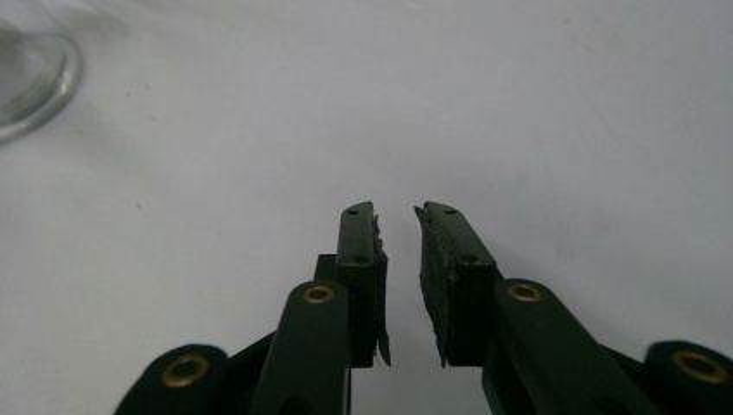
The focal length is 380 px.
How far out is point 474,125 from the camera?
16.6cm

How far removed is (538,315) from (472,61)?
0.150 meters

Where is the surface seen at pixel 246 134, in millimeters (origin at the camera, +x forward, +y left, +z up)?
(171, 54, 33)

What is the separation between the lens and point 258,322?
0.136 m

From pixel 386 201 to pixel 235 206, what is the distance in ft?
0.205

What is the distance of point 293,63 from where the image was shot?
0.186 metres

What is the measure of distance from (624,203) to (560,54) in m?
0.079

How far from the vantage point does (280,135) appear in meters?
0.170

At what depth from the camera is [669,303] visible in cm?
13.3

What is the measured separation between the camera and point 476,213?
0.149 m

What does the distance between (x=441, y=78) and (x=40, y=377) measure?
0.652ft

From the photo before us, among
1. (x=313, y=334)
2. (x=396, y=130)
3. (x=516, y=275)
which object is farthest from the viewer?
(x=396, y=130)

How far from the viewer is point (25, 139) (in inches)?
6.92

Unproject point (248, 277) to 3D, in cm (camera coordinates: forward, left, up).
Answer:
(14.4, 4.5, -2.7)

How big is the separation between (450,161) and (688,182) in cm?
9.5

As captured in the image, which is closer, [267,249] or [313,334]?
[313,334]

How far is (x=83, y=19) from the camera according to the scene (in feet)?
0.682

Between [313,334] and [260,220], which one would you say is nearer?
[313,334]

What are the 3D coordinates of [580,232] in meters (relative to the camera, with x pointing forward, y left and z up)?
(0.143, -0.082, -0.010)

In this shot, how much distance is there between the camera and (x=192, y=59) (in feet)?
0.626

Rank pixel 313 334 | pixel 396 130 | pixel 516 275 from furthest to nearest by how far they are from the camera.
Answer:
1. pixel 396 130
2. pixel 516 275
3. pixel 313 334

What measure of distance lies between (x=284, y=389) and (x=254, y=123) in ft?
0.475
